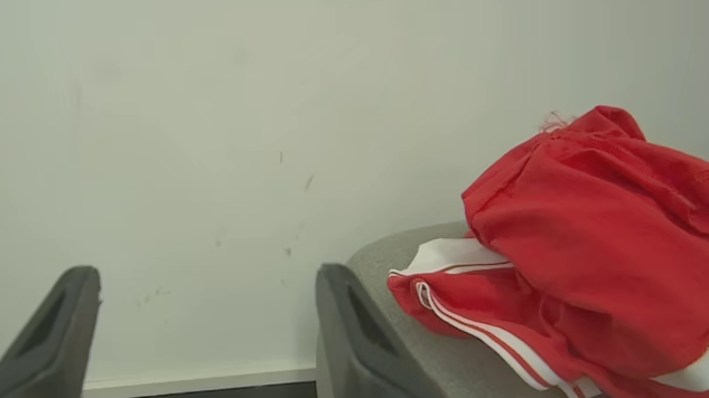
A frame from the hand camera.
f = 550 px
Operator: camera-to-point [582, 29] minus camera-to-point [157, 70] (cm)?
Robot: 9.5 centimeters.
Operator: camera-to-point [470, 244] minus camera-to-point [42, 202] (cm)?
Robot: -14.4 centimeters.
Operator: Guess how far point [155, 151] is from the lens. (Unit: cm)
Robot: 62.7 centimeters.
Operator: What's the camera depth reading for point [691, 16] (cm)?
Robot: 71.9 centimeters.
